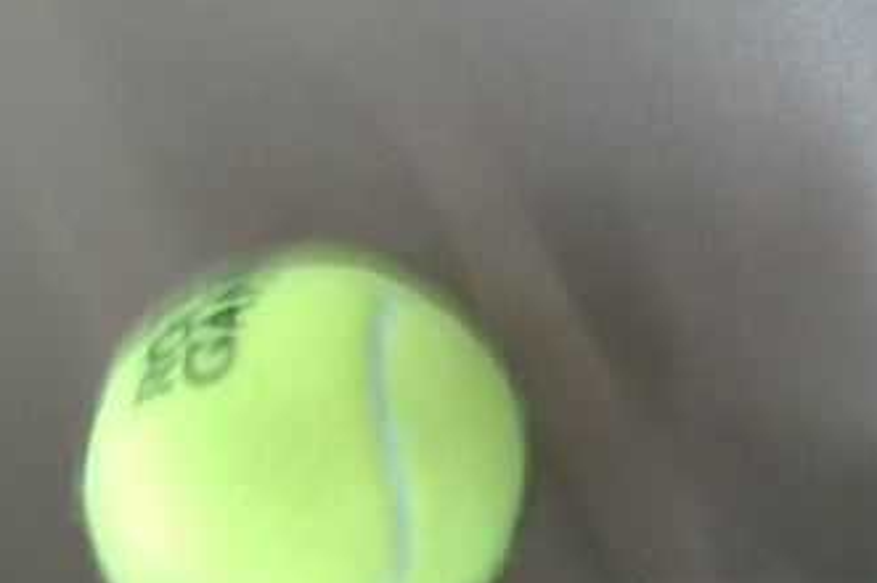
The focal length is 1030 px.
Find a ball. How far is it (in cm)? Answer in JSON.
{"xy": [306, 459], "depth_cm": 14.3}
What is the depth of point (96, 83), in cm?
19.4
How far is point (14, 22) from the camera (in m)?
0.20
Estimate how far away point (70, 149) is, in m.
0.20
